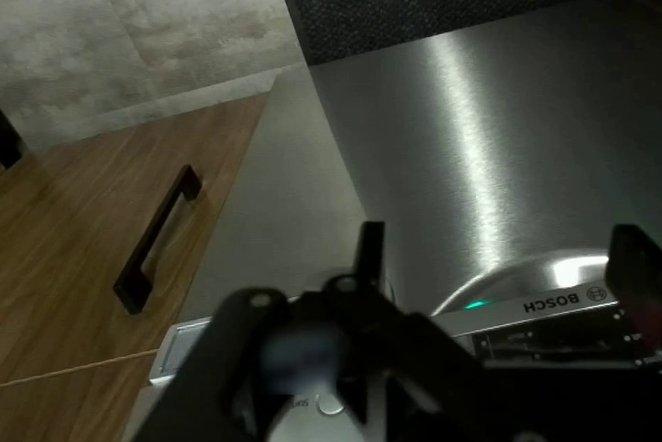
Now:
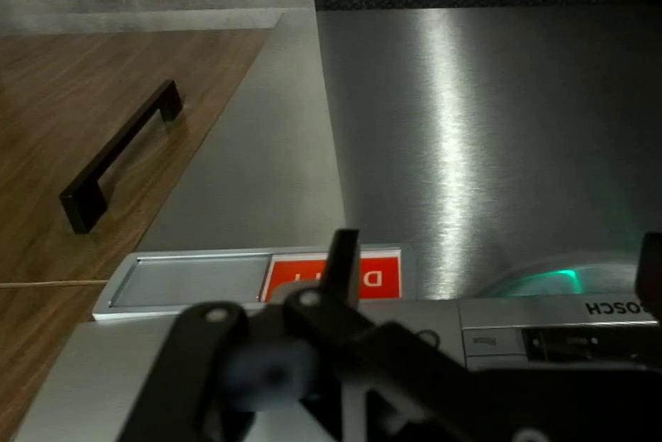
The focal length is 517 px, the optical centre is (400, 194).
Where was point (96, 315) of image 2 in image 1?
[152, 380]
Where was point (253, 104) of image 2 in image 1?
[257, 172]
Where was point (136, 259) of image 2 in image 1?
[176, 329]
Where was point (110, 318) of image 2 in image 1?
[162, 380]
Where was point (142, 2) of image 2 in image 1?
[158, 90]
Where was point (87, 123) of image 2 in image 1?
[127, 215]
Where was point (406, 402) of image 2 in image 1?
on the gripper
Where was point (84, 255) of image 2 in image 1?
[140, 331]
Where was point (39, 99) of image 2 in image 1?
[87, 200]
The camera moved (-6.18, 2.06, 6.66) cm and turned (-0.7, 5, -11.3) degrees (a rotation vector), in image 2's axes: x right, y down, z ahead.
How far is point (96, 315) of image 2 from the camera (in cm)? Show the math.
Match in image 1: (152, 380)
Lens distortion: small
Corrected for the turn = (152, 380) rotated by (0.7, -5, 11.3) degrees = (62, 323)
Shift in x = 62 - 96 = -34 px
Pixels from centre = 62 - 400 = -338 px
Depth = (focal length · move right - pixels from centre · move ahead) / shift = (517 · (-6.18) - (-338) · 6.66) / (-34) = (-3195.06 - (-2251.08)) / (-34) = -943.98 / (-34) = 27.8 cm
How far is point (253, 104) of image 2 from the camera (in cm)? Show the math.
Match in image 1: (257, 172)
Lens distortion: small
Corrected for the turn = (257, 172) rotated by (0.7, -5, 11.3) degrees = (215, 132)
Shift in x = 215 - 253 = -38 px
Pixels from centre = 215 - 400 = -185 px
Depth = (focal length · move right - pixels from centre · move ahead) / shift = (517 · (-6.18) - (-185) · 6.66) / (-38) = (-3195.06 - (-1232.1)) / (-38) = -1962.96 / (-38) = 51.7 cm
